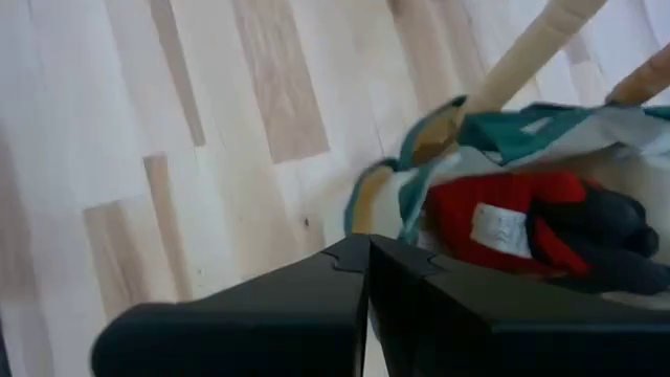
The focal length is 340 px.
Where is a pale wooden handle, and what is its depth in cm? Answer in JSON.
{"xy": [563, 16], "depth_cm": 13.6}
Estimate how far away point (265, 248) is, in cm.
24.6
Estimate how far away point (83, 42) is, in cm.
23.5
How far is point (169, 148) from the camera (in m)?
0.240
